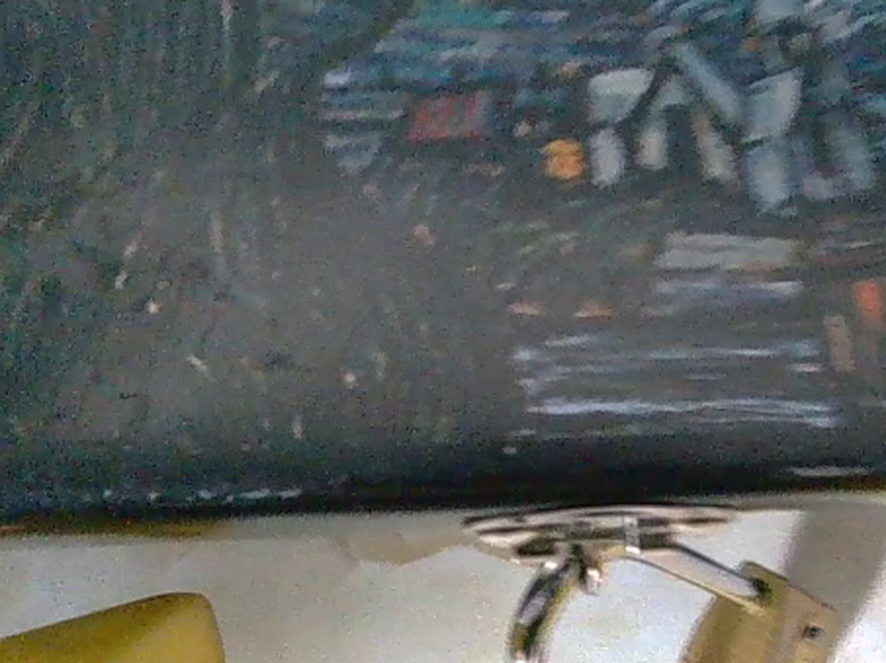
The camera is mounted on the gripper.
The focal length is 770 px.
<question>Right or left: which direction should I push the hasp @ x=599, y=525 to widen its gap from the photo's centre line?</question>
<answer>right</answer>
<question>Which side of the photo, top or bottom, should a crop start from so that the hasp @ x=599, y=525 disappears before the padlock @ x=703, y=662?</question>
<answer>top</answer>
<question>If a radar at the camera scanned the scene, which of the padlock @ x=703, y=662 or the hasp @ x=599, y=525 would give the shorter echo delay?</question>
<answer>the hasp</answer>
